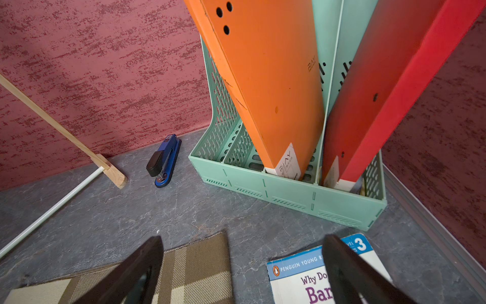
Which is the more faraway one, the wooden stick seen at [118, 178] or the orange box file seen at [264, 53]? The wooden stick.
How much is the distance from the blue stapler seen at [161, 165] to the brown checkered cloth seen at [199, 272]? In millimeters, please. About 244 mm.
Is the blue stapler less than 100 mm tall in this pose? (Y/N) Y.
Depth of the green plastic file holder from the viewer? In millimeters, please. About 330 mm.
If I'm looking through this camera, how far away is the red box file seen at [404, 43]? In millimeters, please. About 135 mm.
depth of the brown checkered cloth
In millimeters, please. About 286 mm.
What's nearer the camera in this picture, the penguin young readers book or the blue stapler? The penguin young readers book.
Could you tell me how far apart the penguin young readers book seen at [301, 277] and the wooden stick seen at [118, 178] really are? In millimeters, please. About 500 mm.
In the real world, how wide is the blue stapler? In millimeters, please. About 62 mm.
